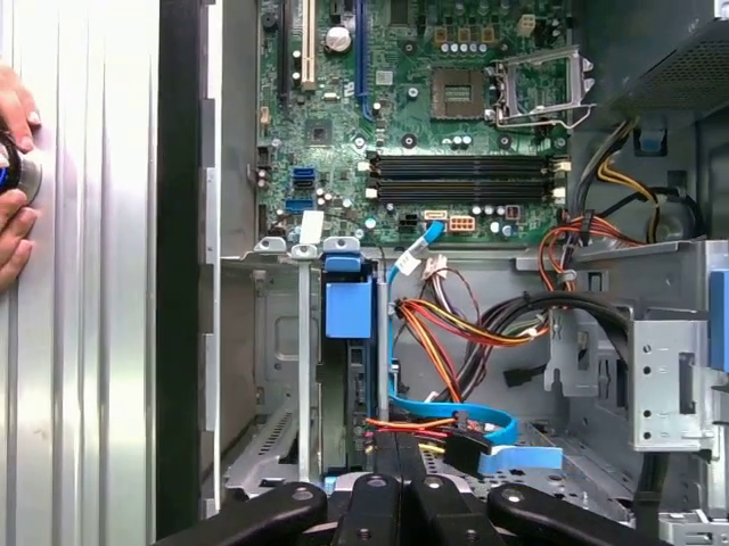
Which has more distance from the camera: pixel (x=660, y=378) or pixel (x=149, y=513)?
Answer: Pixel (x=149, y=513).
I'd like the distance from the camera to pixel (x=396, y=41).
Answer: Approximately 14.1 in.
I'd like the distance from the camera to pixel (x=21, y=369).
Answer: Approximately 15.0 in.
